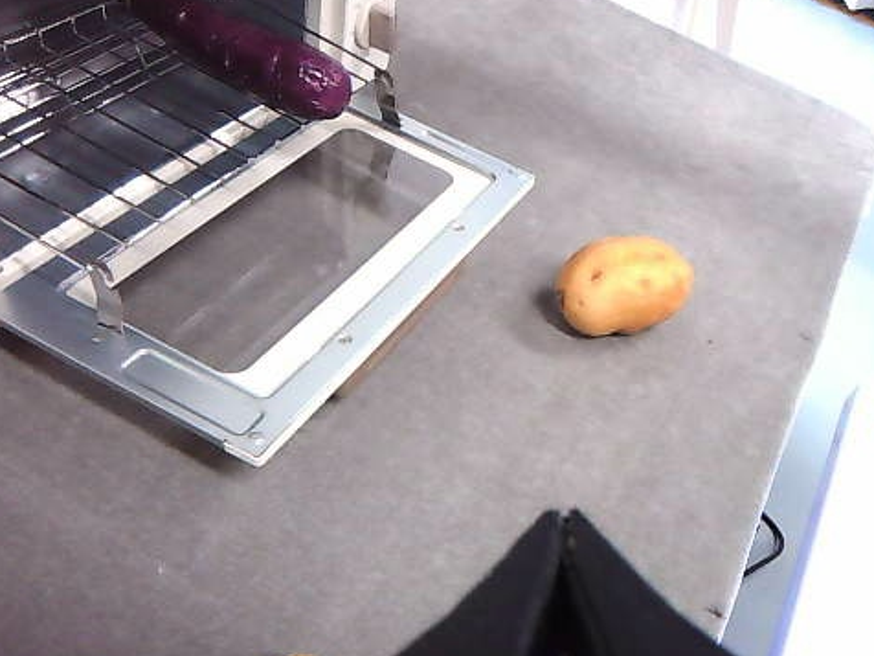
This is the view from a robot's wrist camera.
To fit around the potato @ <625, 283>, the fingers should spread 0.06 metres.
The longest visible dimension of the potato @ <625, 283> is 0.09 metres.
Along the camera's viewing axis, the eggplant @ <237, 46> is 0.47 metres out.
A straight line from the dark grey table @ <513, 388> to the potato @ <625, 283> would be 0.10 metres long.
